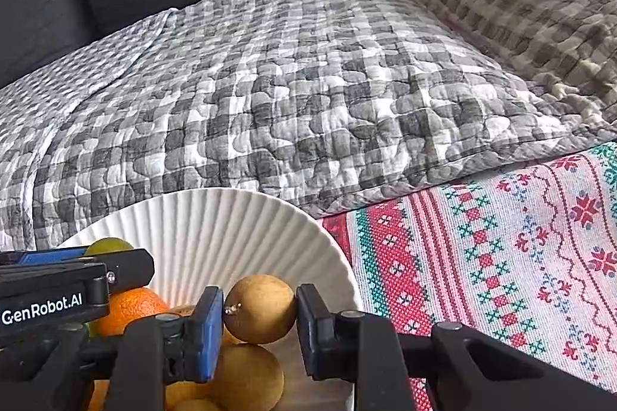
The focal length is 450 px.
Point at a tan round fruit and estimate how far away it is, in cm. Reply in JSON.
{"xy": [260, 309], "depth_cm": 12.9}
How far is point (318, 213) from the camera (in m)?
0.237
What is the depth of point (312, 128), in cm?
25.3
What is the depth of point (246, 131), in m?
0.268
